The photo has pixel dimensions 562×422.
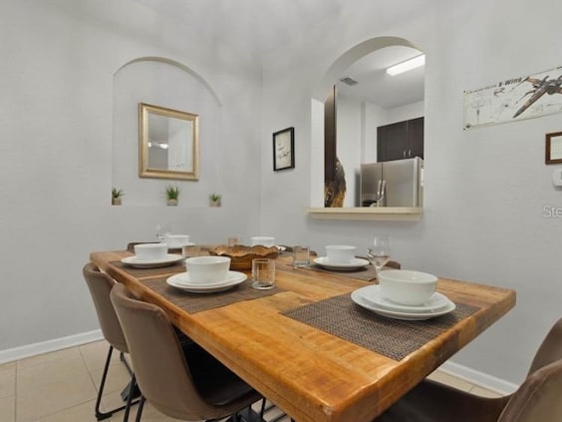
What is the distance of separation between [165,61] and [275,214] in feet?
6.06

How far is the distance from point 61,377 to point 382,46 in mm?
3328

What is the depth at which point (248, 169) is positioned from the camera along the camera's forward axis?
345 centimetres

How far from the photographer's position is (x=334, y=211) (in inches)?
103

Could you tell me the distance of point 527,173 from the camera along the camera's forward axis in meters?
1.62

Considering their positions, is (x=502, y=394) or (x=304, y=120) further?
(x=304, y=120)

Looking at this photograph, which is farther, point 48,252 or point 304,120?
point 304,120

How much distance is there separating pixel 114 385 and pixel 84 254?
108cm

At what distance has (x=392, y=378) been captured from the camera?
50 centimetres

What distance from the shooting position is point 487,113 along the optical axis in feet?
5.78

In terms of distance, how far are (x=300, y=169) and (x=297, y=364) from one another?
2.63 meters

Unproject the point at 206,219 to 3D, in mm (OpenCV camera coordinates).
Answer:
(-749, 91, 3114)

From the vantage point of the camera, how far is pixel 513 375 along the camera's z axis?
1.70 meters

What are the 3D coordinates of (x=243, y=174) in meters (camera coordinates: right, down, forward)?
(-0.41, -0.42, 3.41)

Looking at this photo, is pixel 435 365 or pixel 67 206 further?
pixel 67 206

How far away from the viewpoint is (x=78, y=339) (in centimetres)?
245

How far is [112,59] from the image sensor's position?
8.45 feet

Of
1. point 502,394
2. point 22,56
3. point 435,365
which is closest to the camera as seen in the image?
point 435,365

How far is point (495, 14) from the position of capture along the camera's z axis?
172cm

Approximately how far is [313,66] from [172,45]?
1.35 metres

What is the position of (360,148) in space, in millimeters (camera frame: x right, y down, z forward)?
(1316, -1037, 4919)

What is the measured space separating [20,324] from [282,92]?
301 centimetres

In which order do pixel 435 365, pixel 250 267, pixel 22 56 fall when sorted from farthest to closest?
1. pixel 22 56
2. pixel 250 267
3. pixel 435 365
